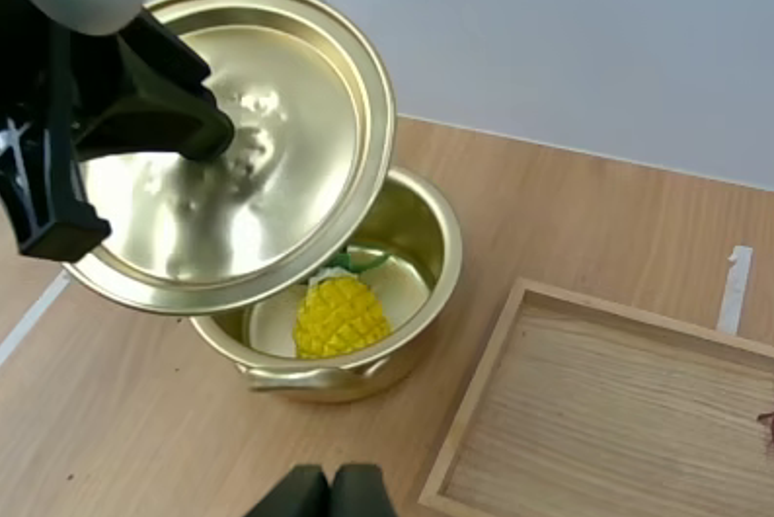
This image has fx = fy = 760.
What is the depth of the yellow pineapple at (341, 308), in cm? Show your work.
True size ≈ 5.1 cm
Edges: (293, 325), (376, 297)
Size in pixels = √((376 - 293)² + (325 - 297)²) = 88 px
Depth = focal length · true size / size in pixels = 760 · 5.1 / 88 = 44.0 cm
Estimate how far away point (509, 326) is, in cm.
46.0
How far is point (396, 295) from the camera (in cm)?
49.4
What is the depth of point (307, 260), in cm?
32.4
